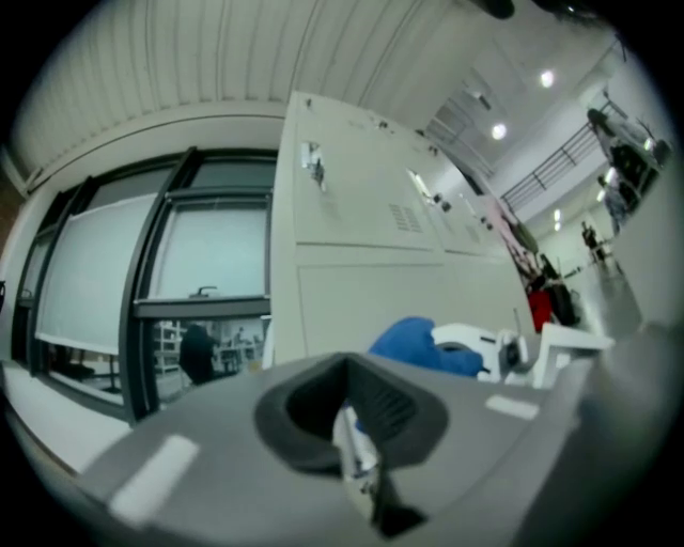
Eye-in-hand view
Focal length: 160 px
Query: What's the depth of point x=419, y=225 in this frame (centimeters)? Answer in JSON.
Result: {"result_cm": 30.2}
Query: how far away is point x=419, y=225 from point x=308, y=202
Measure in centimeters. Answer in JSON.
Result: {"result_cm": 22.1}
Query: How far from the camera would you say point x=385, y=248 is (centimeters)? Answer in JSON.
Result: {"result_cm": 24.2}
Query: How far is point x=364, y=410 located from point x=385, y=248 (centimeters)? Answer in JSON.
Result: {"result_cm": 21.0}
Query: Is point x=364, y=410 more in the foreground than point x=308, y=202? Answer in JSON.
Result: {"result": true}
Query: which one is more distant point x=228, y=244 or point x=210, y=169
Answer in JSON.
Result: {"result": "point x=210, y=169"}
